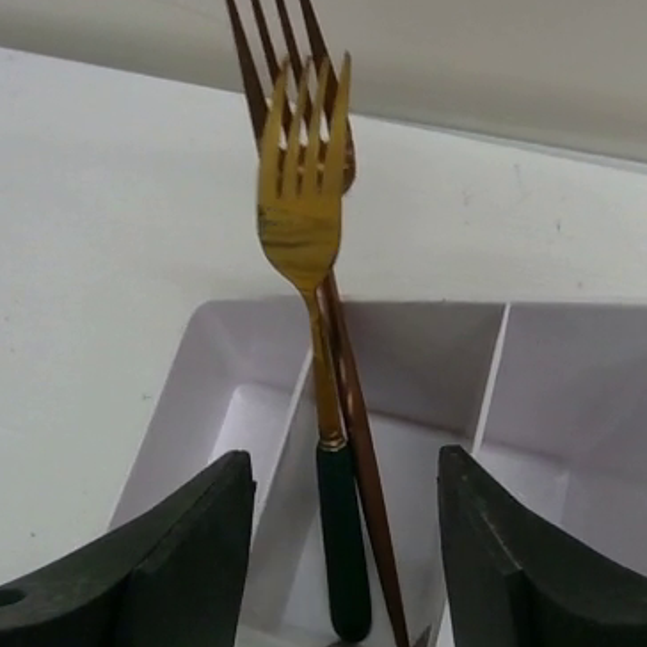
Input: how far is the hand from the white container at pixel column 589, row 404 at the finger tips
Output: Approximately 87 mm
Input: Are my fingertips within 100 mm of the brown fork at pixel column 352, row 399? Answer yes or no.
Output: Yes
